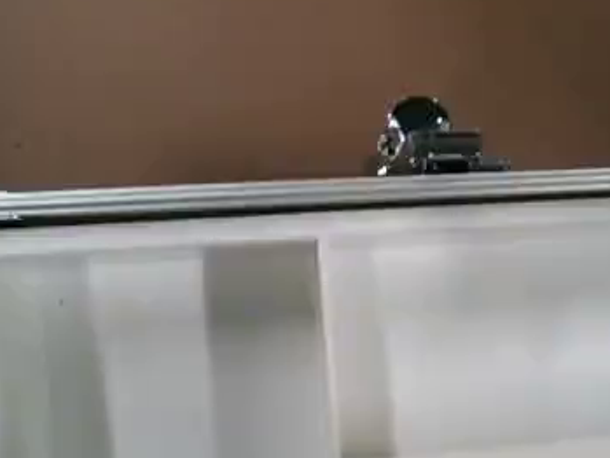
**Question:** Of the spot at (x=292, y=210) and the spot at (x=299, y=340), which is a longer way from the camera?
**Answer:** The spot at (x=299, y=340).

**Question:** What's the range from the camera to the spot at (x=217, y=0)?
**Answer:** Its depth is about 28.7 cm.

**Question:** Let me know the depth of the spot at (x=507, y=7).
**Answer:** Around 29.4 cm.

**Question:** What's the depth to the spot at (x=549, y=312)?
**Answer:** 20.1 cm from the camera.

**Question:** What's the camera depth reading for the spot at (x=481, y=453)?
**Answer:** 19.5 cm or so.

